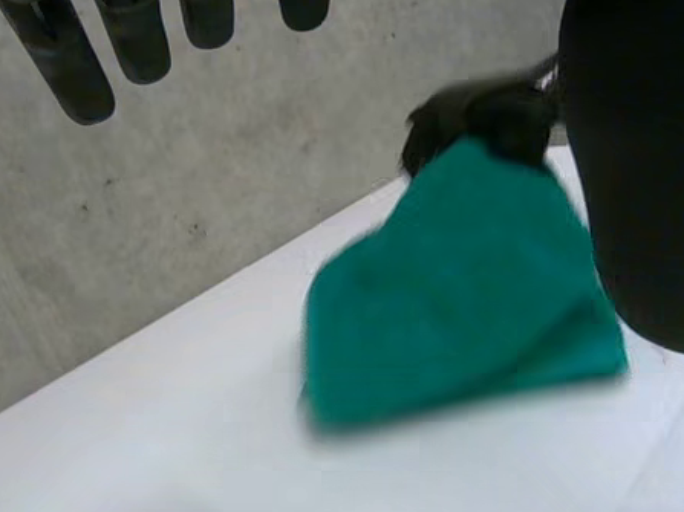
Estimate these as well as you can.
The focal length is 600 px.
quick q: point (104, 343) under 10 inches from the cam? Nope
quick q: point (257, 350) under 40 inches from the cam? Yep
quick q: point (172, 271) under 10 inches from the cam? Nope
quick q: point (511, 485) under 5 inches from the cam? Nope
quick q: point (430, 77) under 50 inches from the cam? Yep
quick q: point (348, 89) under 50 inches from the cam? Yep
